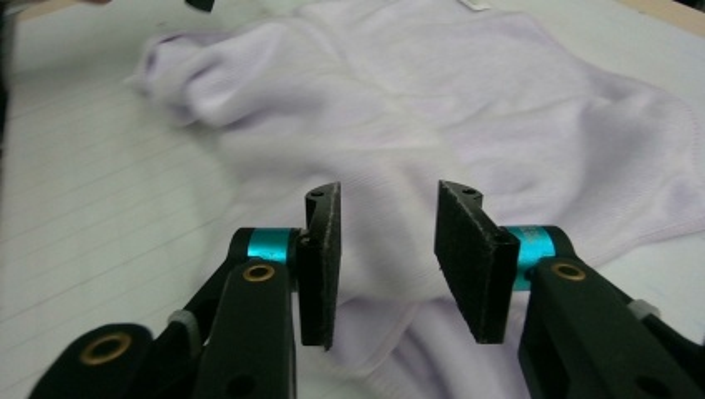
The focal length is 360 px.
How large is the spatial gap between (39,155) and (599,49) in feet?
1.414

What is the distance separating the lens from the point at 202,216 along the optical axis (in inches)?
8.55

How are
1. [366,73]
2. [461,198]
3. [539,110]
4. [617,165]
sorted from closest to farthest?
[461,198], [617,165], [539,110], [366,73]

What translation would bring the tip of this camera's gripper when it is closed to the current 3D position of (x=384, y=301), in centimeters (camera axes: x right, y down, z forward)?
(0.7, 4.3, 6.1)

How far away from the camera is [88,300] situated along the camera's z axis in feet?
0.631

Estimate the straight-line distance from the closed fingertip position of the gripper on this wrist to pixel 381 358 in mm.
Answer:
80

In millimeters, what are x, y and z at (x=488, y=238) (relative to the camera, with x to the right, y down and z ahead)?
(29, 8, 76)

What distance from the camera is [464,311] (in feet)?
0.284

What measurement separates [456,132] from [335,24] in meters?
0.176

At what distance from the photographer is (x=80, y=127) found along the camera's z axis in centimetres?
28.3

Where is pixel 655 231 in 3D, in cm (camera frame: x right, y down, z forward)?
(15.5, 1.7, 18.3)

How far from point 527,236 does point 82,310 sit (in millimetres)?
218

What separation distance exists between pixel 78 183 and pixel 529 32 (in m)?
0.358

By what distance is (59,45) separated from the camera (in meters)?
0.367

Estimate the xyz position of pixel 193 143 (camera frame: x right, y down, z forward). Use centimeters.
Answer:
(-11.3, -3.9, 25.7)

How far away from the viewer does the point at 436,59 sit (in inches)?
11.24

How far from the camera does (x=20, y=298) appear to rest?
0.647ft

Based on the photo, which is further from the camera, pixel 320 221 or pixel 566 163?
pixel 566 163

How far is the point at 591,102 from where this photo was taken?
0.240 m

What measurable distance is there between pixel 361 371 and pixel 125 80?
0.315m

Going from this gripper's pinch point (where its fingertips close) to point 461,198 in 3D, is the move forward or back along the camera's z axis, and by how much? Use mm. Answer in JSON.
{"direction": "back", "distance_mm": 19}

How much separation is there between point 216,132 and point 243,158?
0.042 m

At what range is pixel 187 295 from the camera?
188 mm

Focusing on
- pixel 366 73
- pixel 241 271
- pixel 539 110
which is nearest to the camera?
pixel 241 271

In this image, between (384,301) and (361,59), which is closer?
(384,301)

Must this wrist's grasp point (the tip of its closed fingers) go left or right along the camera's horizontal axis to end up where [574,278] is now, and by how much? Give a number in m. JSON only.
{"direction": "right", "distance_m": 0.032}
